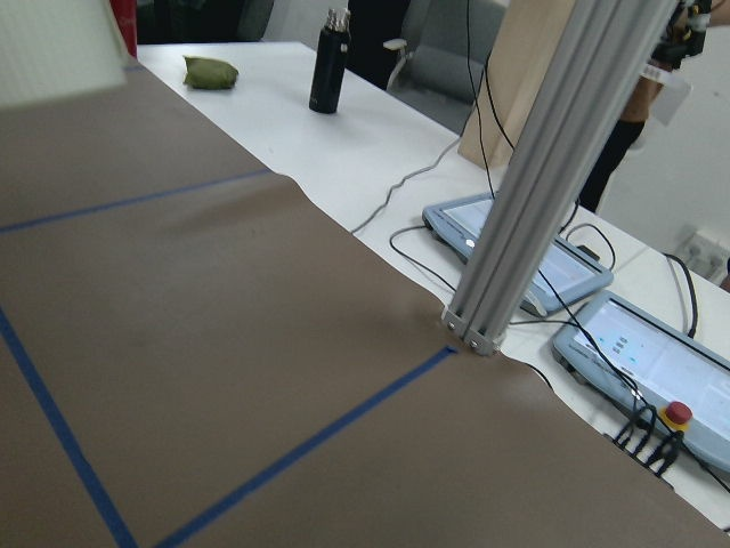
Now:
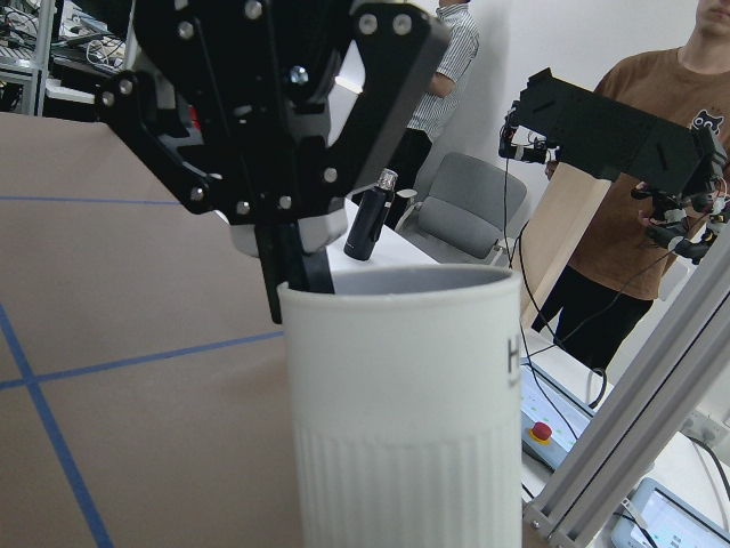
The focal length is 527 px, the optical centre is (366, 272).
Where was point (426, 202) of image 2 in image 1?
[417, 52]
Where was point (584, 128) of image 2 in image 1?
out of view
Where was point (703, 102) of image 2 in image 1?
out of view
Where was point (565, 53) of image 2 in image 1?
out of view
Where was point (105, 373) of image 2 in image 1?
[28, 229]
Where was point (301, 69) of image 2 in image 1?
out of view
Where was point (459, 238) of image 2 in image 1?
[454, 87]
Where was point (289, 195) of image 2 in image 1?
out of view
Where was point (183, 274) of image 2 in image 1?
[114, 136]
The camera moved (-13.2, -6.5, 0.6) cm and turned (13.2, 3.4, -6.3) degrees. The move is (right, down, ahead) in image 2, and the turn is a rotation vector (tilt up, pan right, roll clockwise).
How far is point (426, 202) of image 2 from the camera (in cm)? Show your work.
Same point in image 1: (417, 52)
Lens distortion: small
Corrected for the turn = (417, 52) rotated by (-13.2, -3.4, 6.3) degrees = (399, 189)
Disparity in x = 399 - 426 = -27 px
Pixels from centre = 399 - 366 = 33 px
Depth = (focal length × move right - pixels from centre × move ahead) / disparity = (527 × (-13.2) - 33 × 0.6) / (-27) = (-6956.4 - 19.8) / (-27) = -6976.2 / (-27) = 258.4 cm
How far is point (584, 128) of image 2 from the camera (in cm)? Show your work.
Same point in image 1: out of view, so can't triangulate
Depth by eye ≈ 110.8 cm
